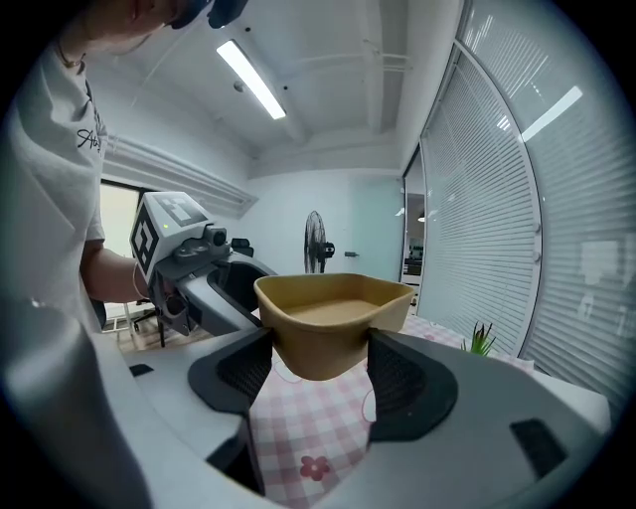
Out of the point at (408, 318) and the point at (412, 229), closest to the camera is the point at (408, 318).
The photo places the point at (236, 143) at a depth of 254 cm.
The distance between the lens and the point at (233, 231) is 296 cm.
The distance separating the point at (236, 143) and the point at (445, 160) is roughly 362 cm.
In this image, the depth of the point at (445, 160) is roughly 87 cm.
